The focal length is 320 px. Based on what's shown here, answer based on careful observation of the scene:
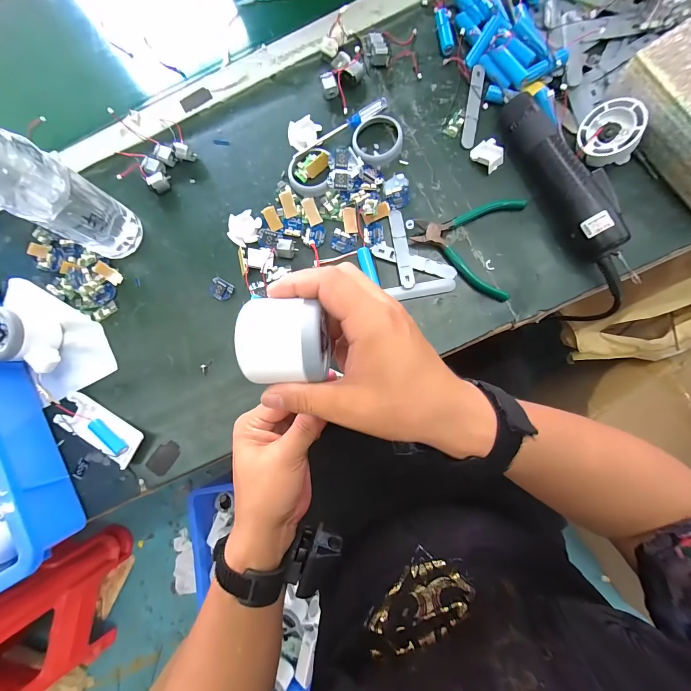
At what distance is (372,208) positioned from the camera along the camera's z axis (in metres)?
0.355

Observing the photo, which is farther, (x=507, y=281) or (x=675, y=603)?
(x=507, y=281)

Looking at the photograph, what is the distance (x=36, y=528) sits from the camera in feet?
0.975

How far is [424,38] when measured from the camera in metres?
0.382

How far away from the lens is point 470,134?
14.29 inches

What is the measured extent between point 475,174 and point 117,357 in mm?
470

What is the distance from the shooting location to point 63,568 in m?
0.856

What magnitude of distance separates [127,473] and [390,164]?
462mm

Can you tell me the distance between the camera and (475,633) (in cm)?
23.8

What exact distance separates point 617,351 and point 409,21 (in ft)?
2.128

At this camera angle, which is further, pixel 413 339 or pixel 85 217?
pixel 85 217

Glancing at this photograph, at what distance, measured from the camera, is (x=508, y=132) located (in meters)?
0.347

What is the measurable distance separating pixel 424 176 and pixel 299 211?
15.0 cm

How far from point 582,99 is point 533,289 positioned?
219 millimetres

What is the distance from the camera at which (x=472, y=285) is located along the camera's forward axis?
13.47 inches

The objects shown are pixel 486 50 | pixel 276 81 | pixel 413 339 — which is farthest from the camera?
pixel 276 81

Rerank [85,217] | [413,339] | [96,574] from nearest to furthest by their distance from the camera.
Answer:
[413,339] < [85,217] < [96,574]

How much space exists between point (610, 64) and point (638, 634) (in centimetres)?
51.8

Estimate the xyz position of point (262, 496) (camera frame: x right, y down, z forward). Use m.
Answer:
(-0.065, 0.118, 0.249)

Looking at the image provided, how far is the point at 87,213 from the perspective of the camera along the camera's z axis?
0.318 metres

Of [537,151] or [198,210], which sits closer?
[537,151]

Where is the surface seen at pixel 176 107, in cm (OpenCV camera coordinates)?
(-21.4, -30.2, 40.3)

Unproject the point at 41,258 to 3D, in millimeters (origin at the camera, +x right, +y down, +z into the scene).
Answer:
(-381, -109, 397)
